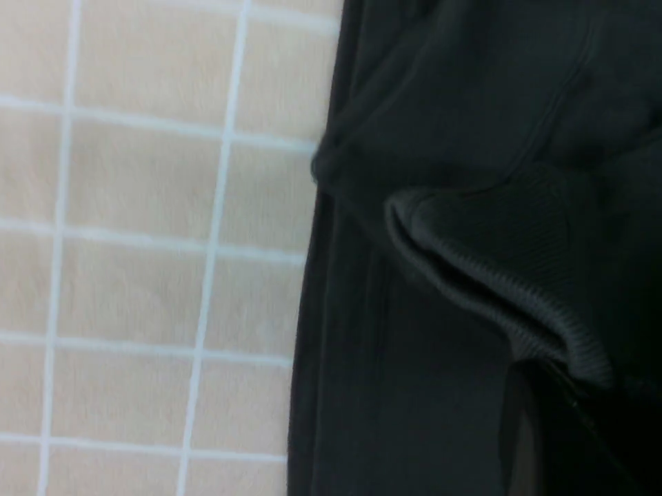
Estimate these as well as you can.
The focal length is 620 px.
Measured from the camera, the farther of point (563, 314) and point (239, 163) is point (239, 163).
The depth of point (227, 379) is 22 centimeters.
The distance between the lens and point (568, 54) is 20 centimeters.
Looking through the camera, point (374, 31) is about 19 centimeters away.
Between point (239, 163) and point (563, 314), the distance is 12 centimeters.
